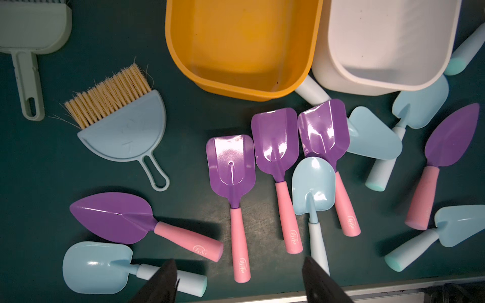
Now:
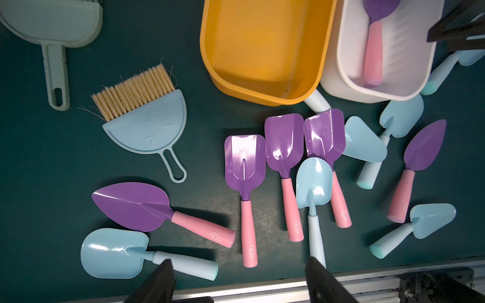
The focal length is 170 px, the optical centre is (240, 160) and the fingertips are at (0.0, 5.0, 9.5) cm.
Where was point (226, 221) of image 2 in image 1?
[215, 231]
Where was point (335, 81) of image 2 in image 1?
[329, 73]
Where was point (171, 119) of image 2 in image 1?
[149, 123]
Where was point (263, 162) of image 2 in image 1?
[252, 165]
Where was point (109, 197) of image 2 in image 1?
[88, 208]
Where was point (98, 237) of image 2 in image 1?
[79, 251]
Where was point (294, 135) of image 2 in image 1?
[287, 133]
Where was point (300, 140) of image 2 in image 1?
[295, 138]
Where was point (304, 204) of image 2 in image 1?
[303, 210]
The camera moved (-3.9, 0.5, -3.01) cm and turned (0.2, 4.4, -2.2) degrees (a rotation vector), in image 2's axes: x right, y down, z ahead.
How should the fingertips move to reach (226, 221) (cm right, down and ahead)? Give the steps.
Same point in image 1: (215, 231)
Lens distortion: small
Corrected for the turn = (215, 231) rotated by (-0.2, -4.4, 2.2) degrees = (199, 231)
Shift in x = 199 - 226 = -27 px
Pixels from centre = 199 - 240 = -41 px
Depth = (focal length * move right - pixels from centre * move ahead) / shift = (170 * (-3.9) - (-41) * (-3.01)) / (-27) = (-663 - 123.41) / (-27) = -786.41 / (-27) = 29.1 cm
Right of the camera ≈ -2.3 cm
Down from the camera ≈ 9.8 cm
Offset = (right, down, depth) - fingertips = (-2.3, 9.8, 29.1) - (0.0, 5.0, 9.5) = (-2.3, 4.8, 19.6) cm
Between the fingers? no
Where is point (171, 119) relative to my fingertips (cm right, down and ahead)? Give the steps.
Same point in image 1: (149, 123)
Lens distortion: small
Corrected for the turn = (149, 123) rotated by (-0.2, -4.4, 2.2) degrees = (133, 118)
Shift in x = 133 - 171 = -38 px
Pixels from centre = 133 - 240 = -107 px
Depth = (focal length * move right - pixels from centre * move ahead) / shift = (170 * (-3.9) - (-107) * (-3.01)) / (-38) = (-663 - 322.07) / (-38) = -985.07 / (-38) = 25.9 cm
Right of the camera ≈ -10.5 cm
Down from the camera ≈ -5.9 cm
Offset = (right, down, depth) - fingertips = (-10.5, -5.9, 25.9) - (0.0, 5.0, 9.5) = (-10.5, -10.9, 16.4) cm
Between the fingers? no
